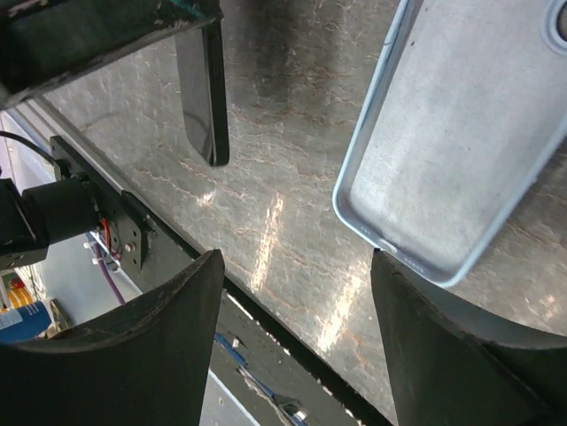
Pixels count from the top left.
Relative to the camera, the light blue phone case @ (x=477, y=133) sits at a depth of 6.0 inches.
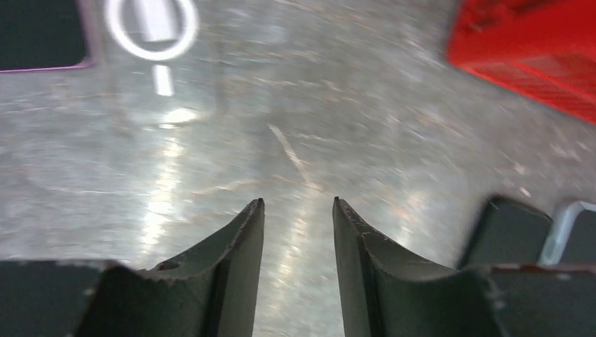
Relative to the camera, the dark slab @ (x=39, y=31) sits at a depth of 7.6 inches.
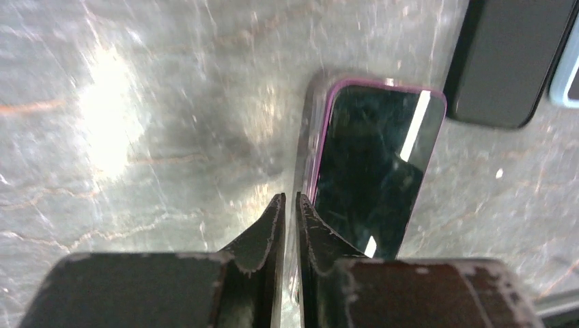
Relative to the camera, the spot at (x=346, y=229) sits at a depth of 7.0 inches.
